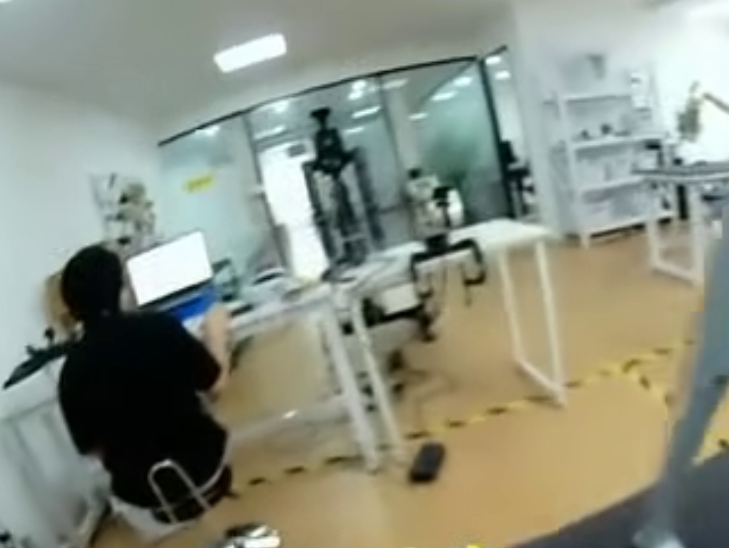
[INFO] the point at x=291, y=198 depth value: 5.64m
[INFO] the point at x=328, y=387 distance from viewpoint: 2.72m
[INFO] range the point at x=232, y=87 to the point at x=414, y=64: 2.10m
